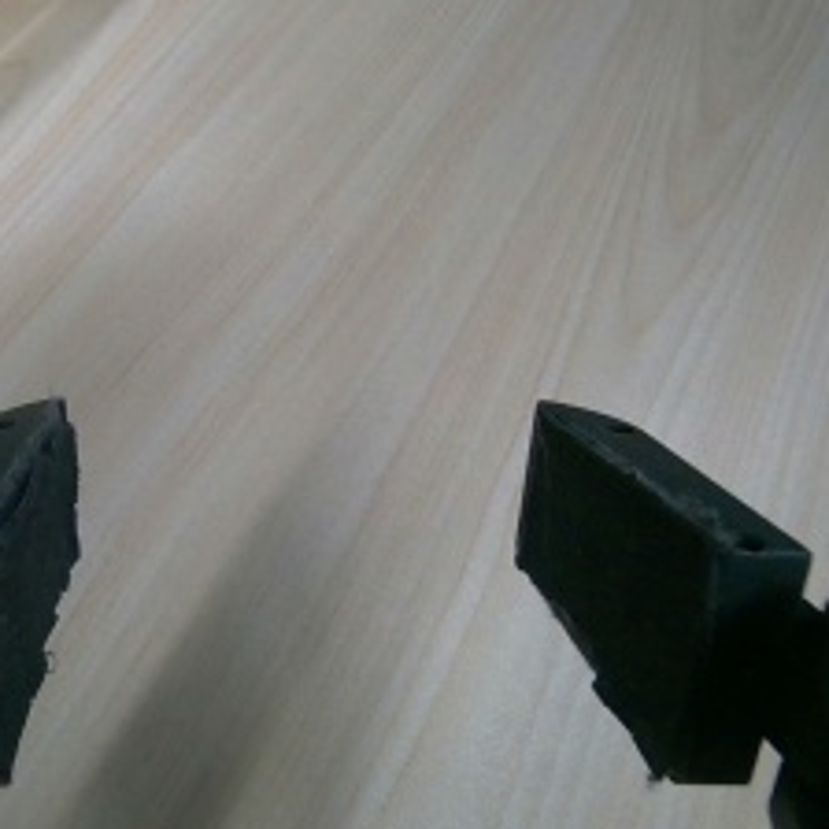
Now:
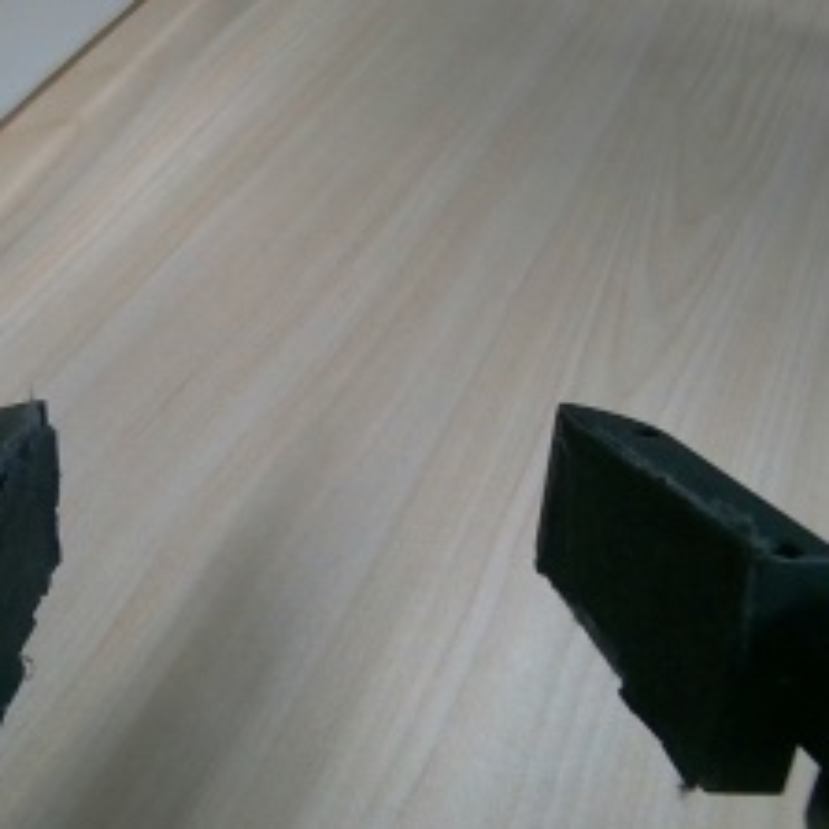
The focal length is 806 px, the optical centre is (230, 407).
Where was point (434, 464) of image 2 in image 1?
[422, 421]
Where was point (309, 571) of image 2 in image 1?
[283, 548]
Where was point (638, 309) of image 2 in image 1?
[653, 231]
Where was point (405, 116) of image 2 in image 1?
[389, 28]
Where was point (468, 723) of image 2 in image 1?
[458, 705]
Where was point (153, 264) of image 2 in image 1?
[108, 217]
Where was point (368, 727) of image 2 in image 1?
[348, 714]
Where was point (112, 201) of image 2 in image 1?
[62, 149]
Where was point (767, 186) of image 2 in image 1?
[806, 78]
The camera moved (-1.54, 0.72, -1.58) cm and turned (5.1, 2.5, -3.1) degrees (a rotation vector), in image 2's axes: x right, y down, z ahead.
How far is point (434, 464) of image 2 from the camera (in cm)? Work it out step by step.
Match in image 1: (422, 421)
Lens distortion: small
With the camera's turn undone = (422, 421) rotated by (-5.1, -2.5, 3.1) degrees = (383, 502)
Shift in x = 383 - 434 = -51 px
Pixels from centre = 383 - 230 = 153 px
Depth = (focal length * move right - pixels from centre * move ahead) / shift = (806 * (-1.54) - 153 * (-1.58)) / (-51) = (-1241.24 - (-241.74)) / (-51) = -999.5 / (-51) = 19.6 cm
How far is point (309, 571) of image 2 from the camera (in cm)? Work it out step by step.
Match in image 1: (283, 548)
Lens distortion: small
With the camera's turn undone = (283, 548) rotated by (-5.1, -2.5, 3.1) degrees = (239, 625)
Shift in x = 239 - 309 = -70 px
Pixels from centre = 239 - 230 = 9 px
Depth = (focal length * move right - pixels from centre * move ahead) / shift = (806 * (-1.54) - 9 * (-1.58)) / (-70) = (-1241.24 - (-14.22)) / (-70) = -1227.02 / (-70) = 17.5 cm
